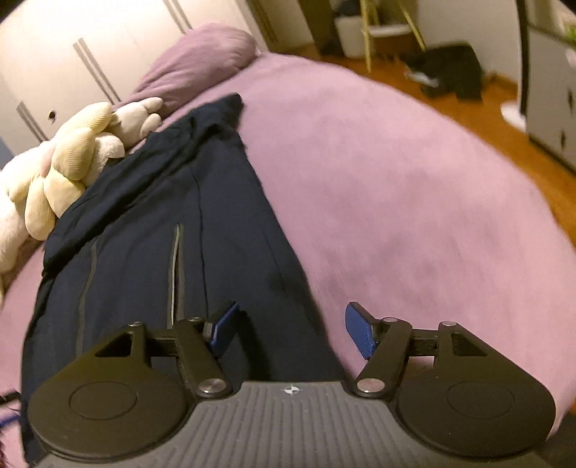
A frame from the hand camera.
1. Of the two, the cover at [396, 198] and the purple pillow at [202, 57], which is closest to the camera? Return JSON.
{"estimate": "cover"}
